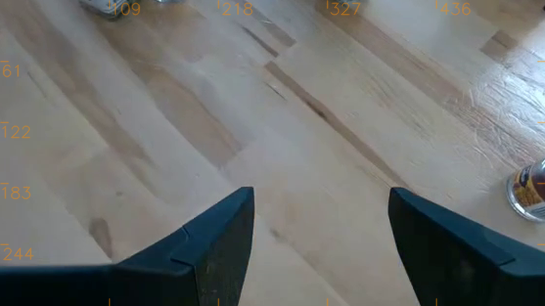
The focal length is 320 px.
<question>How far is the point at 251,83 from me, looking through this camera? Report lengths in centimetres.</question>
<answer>26.7</answer>
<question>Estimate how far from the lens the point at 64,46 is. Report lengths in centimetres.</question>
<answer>27.5</answer>
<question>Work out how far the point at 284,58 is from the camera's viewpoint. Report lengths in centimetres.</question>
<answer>27.9</answer>
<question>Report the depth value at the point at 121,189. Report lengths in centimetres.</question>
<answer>22.7</answer>
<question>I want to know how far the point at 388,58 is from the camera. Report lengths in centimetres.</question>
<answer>28.4</answer>
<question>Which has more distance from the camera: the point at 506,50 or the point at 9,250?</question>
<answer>point at 506,50</answer>
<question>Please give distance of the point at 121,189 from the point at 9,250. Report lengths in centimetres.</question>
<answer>7.2</answer>
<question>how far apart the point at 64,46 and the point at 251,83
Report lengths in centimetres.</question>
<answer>16.2</answer>
